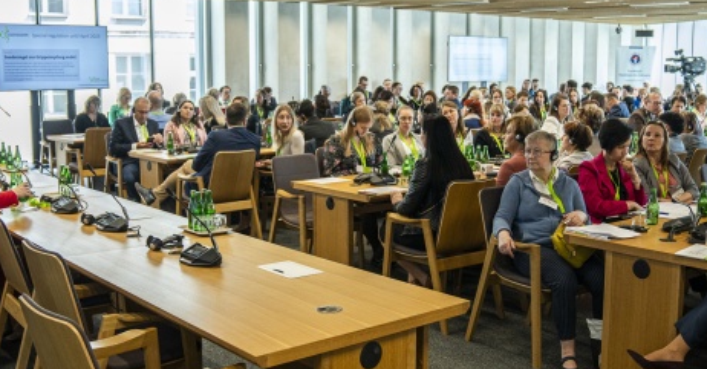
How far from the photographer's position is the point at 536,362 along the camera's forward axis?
15.0 ft

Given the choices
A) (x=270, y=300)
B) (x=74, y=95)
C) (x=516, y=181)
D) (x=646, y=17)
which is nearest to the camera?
(x=270, y=300)

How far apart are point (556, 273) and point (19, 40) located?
10922mm

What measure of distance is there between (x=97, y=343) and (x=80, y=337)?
55cm

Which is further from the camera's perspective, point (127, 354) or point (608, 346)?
point (608, 346)

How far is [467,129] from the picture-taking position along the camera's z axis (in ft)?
30.9

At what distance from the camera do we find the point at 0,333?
4.37 meters

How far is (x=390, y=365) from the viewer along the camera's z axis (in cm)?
281

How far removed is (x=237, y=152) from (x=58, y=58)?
7780 millimetres

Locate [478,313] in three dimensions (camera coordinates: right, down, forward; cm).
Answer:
(73, 75, 496)

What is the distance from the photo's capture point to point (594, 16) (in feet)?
65.6

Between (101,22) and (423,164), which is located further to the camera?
(101,22)

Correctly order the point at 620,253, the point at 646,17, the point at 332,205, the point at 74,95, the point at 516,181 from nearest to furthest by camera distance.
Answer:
the point at 620,253
the point at 516,181
the point at 332,205
the point at 74,95
the point at 646,17

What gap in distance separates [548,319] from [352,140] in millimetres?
2577

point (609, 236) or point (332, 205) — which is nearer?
point (609, 236)

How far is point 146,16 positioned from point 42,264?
44.6 ft

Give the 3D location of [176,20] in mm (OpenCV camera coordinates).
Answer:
(-3343, -3101, 16182)

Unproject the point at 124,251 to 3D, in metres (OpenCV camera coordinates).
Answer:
(-1.01, 0.30, 3.79)

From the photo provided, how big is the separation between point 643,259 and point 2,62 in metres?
11.4

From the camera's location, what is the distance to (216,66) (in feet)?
53.8

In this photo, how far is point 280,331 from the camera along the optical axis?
2.64 metres

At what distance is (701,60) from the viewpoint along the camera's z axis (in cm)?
1933

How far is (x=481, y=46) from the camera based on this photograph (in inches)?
829
